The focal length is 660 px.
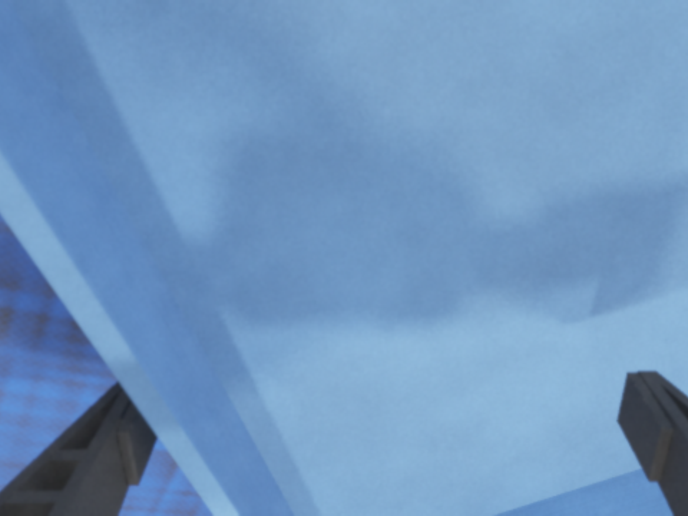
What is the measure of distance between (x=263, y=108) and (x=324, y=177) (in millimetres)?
18

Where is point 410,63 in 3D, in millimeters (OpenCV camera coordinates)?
(12, -34, 116)

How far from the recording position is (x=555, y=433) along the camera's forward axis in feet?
0.64

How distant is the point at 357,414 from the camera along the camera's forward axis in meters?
0.17

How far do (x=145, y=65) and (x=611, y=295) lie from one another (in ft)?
0.39

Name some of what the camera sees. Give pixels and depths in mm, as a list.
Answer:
- tray (413, 230): 139 mm

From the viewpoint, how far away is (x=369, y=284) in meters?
0.15

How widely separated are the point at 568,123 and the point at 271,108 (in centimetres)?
5.8

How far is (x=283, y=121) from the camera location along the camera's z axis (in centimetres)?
11.9

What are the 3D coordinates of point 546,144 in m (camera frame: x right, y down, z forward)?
(0.041, -0.023, 0.132)

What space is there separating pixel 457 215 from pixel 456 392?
57 millimetres

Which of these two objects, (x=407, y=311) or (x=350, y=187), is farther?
(x=407, y=311)

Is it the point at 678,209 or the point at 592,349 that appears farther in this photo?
the point at 592,349

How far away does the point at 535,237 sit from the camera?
146mm

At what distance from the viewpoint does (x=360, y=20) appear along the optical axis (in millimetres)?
110

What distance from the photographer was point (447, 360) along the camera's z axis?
16.6 centimetres

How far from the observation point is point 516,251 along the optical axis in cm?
14.8
